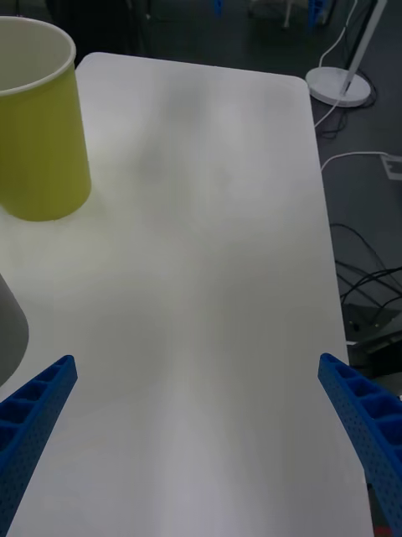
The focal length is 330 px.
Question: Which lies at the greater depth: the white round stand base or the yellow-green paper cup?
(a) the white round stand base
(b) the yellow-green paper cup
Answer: (a)

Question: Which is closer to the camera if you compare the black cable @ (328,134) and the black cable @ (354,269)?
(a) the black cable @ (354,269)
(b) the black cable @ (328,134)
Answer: (a)

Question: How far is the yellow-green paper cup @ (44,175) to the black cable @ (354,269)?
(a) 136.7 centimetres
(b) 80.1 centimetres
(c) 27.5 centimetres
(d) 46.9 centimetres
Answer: (a)

